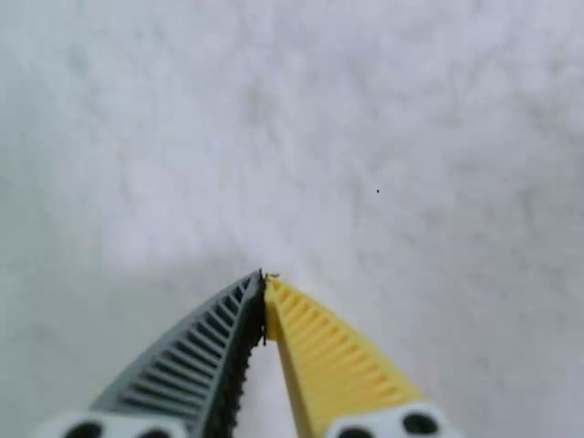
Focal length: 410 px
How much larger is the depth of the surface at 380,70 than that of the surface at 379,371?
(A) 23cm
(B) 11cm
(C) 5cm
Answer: C
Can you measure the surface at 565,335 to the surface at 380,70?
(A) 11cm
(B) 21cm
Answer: A
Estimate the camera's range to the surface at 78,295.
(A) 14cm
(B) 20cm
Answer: A
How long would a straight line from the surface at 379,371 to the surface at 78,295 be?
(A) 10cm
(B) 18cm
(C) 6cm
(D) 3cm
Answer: A
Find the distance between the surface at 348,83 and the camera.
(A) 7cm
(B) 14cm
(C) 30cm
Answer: B
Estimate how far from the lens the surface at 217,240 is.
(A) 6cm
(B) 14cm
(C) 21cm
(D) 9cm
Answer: B
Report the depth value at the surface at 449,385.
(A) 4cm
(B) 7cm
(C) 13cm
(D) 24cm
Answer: C
